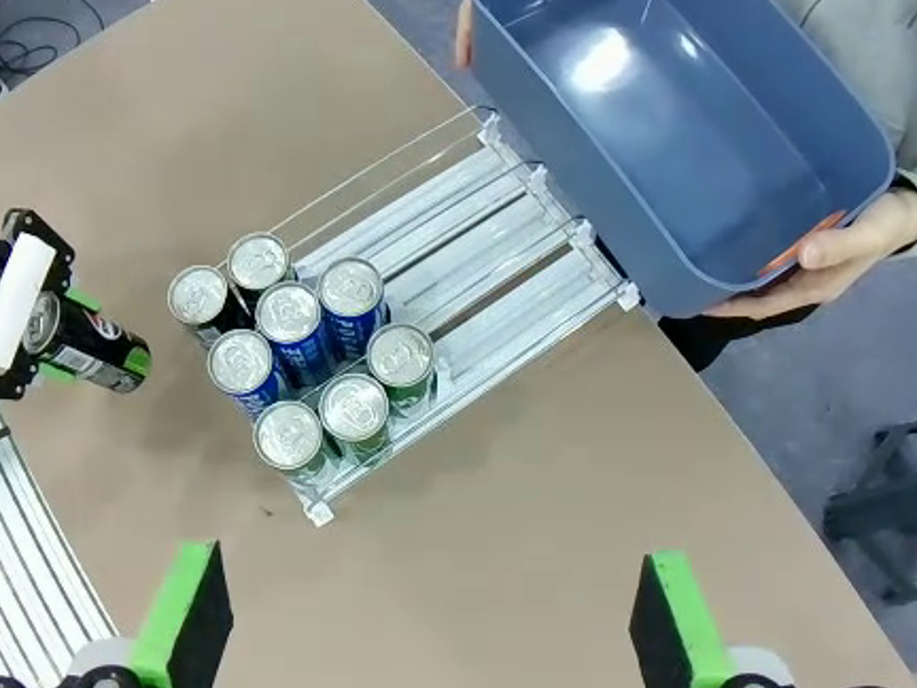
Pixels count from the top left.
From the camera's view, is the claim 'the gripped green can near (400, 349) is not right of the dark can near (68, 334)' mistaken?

yes

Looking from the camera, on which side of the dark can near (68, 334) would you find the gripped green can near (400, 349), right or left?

right

